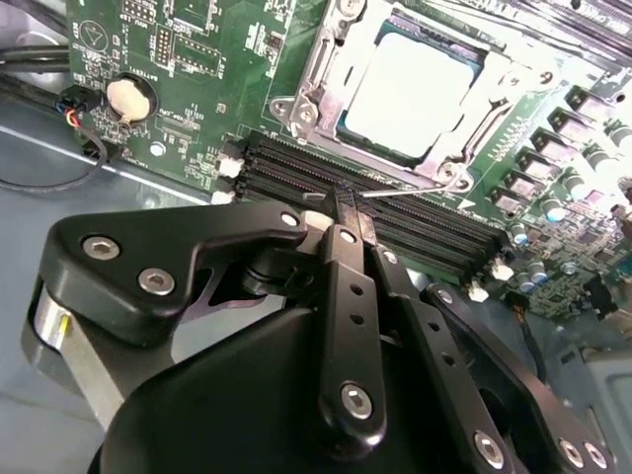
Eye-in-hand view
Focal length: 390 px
Q: Is the spot at (264, 19) more in the foreground than the spot at (233, 405)? True or false?
A: False
Q: distance camera the spot at (350, 110)
Report lengths in cm.
A: The photo places the spot at (350, 110) at a depth of 16.5 centimeters.
Q: Is the distance from the camera to the spot at (572, 217) greater than the distance to the spot at (543, 422)? True or false?
A: True
Q: Find out if the spot at (68, 327) is farther than 9 centimeters from the camera
True or false?
A: False
Q: how far the spot at (350, 110) from the spot at (264, 19)
Report lengths in cm.
A: A string stretched from the spot at (350, 110) to the spot at (264, 19) would measure 4.9 centimeters.
Q: how far the spot at (68, 327) from the spot at (400, 21)
Report lengths in cm.
A: Going straight from the spot at (68, 327) to the spot at (400, 21) covers 14.1 centimeters.
Q: Let me know the depth of the spot at (400, 21). Report lengths in cm.
A: The camera is separated from the spot at (400, 21) by 14.2 centimeters.
